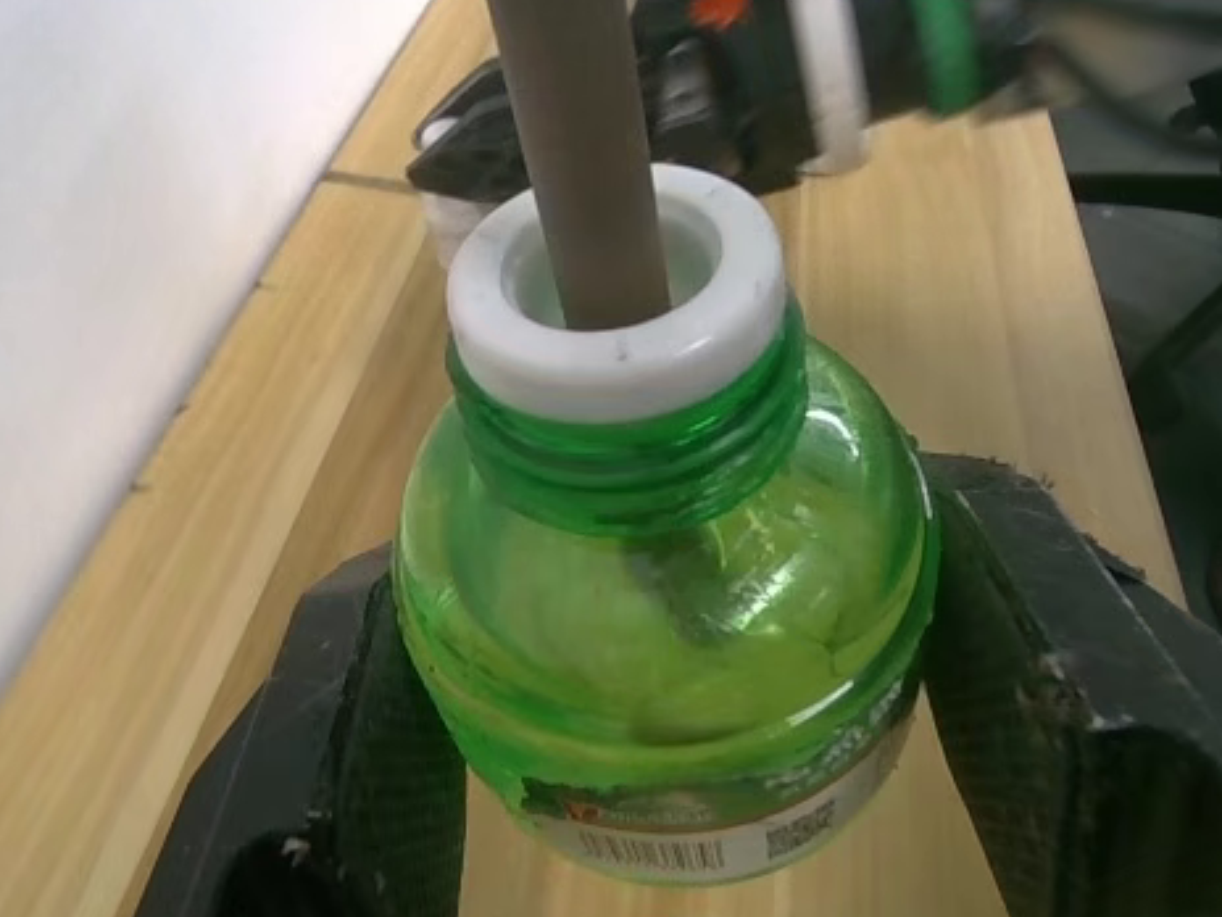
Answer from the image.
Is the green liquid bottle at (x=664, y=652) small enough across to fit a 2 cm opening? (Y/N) N
